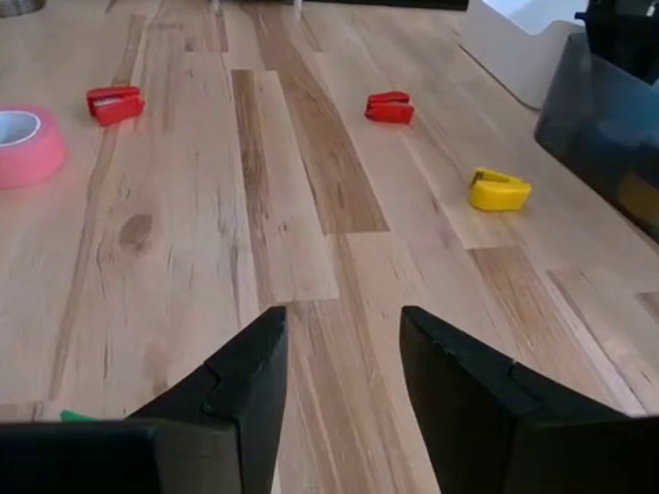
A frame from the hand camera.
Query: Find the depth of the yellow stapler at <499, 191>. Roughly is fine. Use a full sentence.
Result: The yellow stapler at <499, 191> has a depth from the camera of 30 cm.
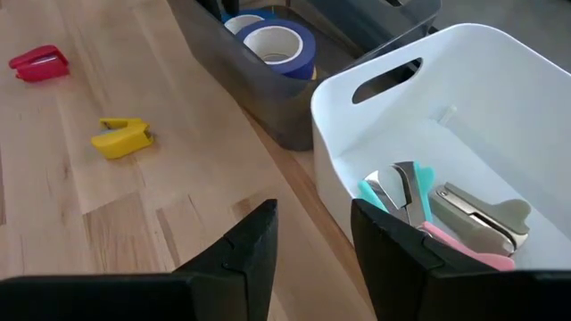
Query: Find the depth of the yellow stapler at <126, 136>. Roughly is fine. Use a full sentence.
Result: The yellow stapler at <126, 136> has a depth from the camera of 21 cm.
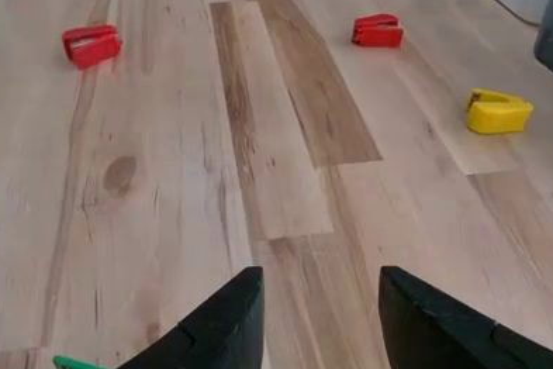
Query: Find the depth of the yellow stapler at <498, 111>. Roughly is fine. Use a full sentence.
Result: The yellow stapler at <498, 111> has a depth from the camera of 29 cm.
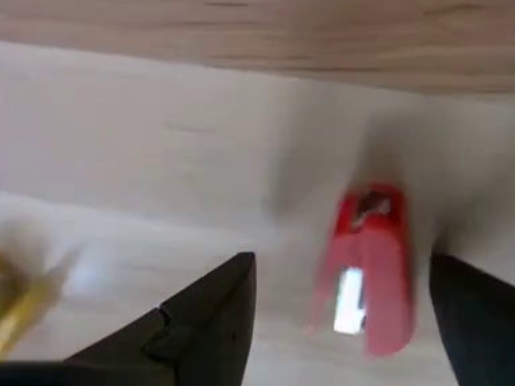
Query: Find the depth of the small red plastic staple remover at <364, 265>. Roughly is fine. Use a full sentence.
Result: The small red plastic staple remover at <364, 265> has a depth from the camera of 9 cm.
